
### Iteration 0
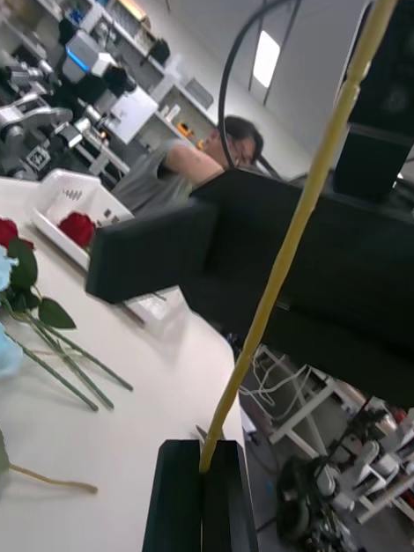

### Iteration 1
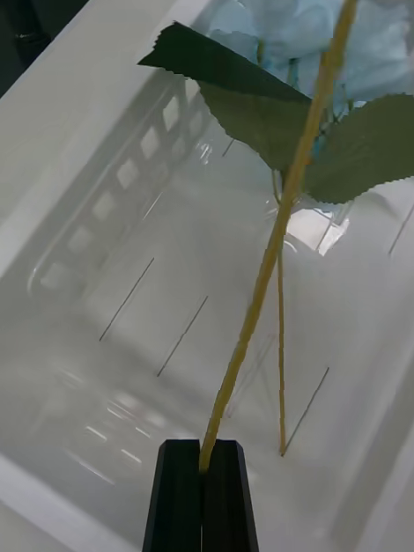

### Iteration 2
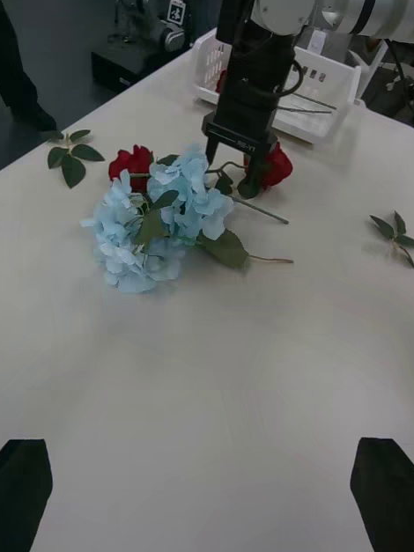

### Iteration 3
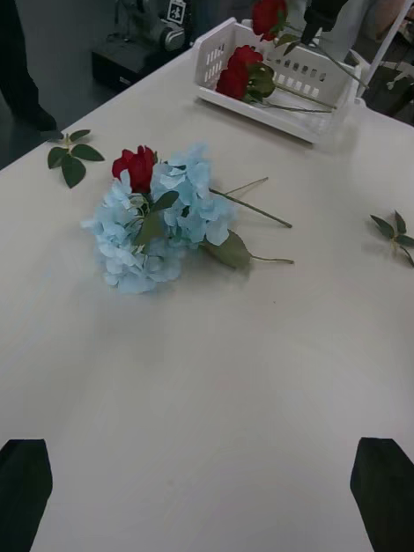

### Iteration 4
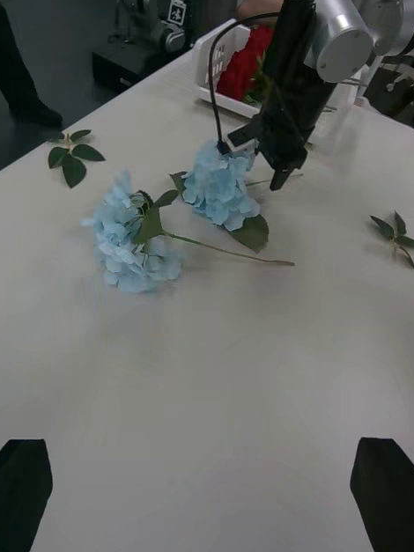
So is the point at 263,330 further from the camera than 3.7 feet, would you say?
Nope.
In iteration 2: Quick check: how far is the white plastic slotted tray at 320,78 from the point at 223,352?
Best guess: 2.7 feet.
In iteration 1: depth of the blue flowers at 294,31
Approximately 0.6 feet.
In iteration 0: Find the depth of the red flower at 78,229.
It's 2.2 feet away.
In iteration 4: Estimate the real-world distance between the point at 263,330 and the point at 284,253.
Estimated: 0.5 feet.
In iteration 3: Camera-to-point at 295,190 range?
About 2.2 feet from the camera.
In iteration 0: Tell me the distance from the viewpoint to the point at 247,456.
I'd estimate 7.2 feet.
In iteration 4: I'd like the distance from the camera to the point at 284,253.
The camera is 1.9 feet from the point at 284,253.
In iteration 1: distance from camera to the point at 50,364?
Somewhere near 0.8 feet.
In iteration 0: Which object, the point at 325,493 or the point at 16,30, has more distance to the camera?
The more distant is the point at 16,30.
